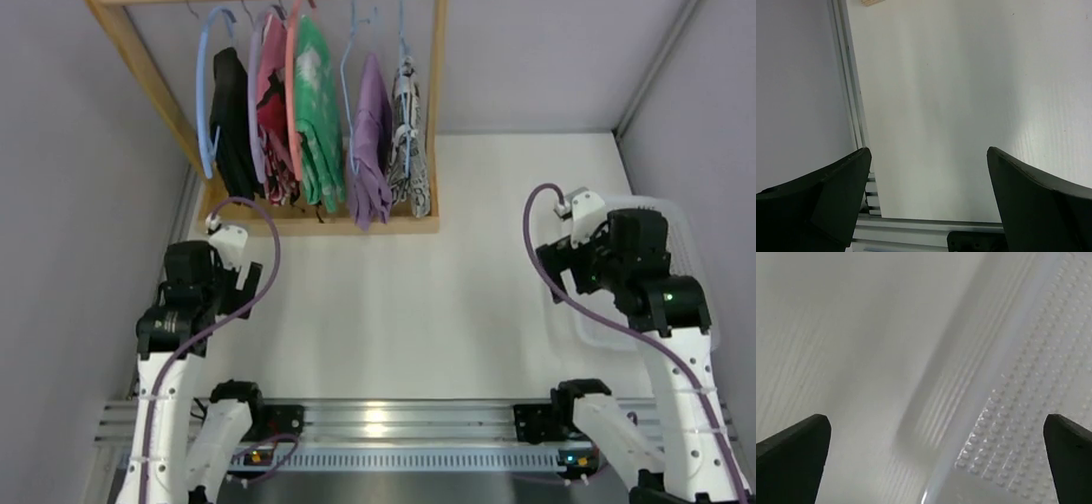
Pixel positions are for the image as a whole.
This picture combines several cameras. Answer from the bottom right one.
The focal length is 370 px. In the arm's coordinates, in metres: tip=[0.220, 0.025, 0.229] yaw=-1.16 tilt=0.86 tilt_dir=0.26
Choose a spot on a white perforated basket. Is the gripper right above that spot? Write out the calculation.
White perforated basket: at (1085, 332)
Where the gripper would land: (899, 387)
Gap right in the picture: about 0.196 m
Gap up in the picture: about 0.057 m
Picture right, in the arm's axes = (cos(yaw), sin(yaw)) = (cos(-1.16), sin(-1.16)) = (0.399, -0.917)
Picture up, in the arm's axes = (-sin(yaw), cos(yaw)) = (0.917, 0.399)
Move = gap right * picture right + gap up * picture up = 0.196 * (0.399, -0.917) + 0.057 * (0.917, 0.399) = (0.130, -0.157) m
Target = tip + move = (0.220, 0.025) + (0.130, -0.157) = (0.350, -0.132) m
Length of the move = sqrt(0.130^2 + (-0.157)^2) = 0.204 m
Lined up (within 0.02 m)? 0.204 >= 0.02, so no
